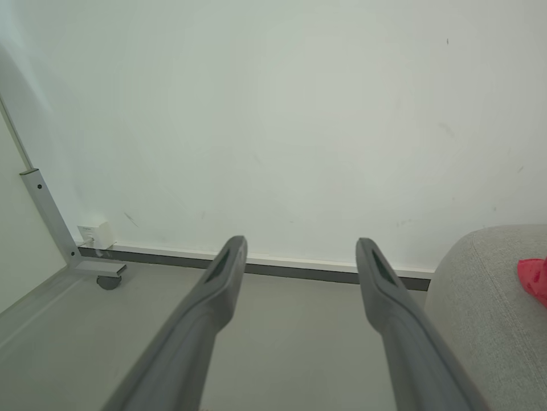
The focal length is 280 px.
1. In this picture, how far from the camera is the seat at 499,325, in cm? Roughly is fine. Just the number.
26
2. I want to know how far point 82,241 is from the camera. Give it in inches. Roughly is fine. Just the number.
39
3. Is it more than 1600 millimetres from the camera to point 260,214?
no
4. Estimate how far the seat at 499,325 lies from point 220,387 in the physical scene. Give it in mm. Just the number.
531
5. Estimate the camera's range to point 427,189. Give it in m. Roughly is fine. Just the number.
0.61
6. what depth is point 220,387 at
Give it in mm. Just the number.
566
